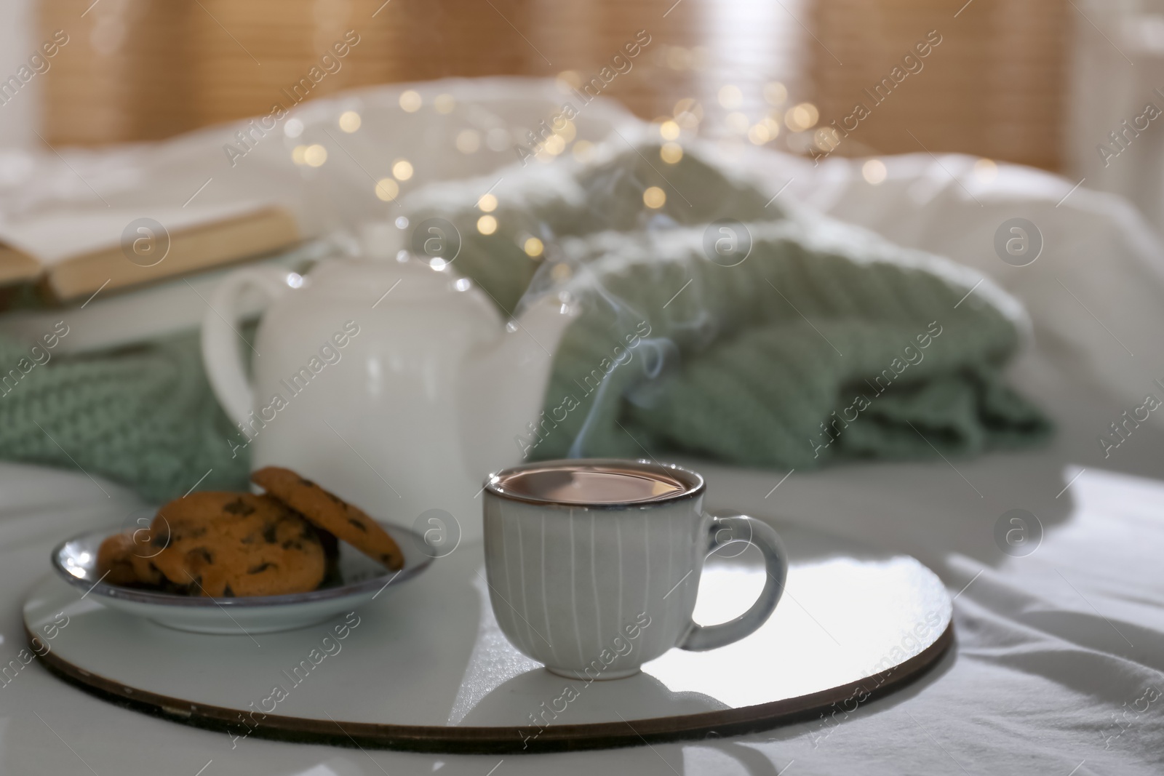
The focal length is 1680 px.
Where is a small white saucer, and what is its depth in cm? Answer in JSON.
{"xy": [252, 607], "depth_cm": 67.1}
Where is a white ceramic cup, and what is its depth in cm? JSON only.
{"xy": [610, 564], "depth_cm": 64.8}
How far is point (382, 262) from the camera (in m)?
0.87
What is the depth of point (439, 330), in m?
0.85
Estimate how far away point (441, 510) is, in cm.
84.9
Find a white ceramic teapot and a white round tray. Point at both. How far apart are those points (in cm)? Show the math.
White ceramic teapot: pixel (381, 383), depth ≈ 84.0 cm
White round tray: pixel (506, 694), depth ≈ 64.9 cm
Difference in the image plane ≈ 14.0 cm
Depth difference = 84.0 − 64.9 = 19.1 cm
Straight-line distance = √(difference in the image plane² + depth difference²) = √(14.0² + 19.1²) = 23.7 cm
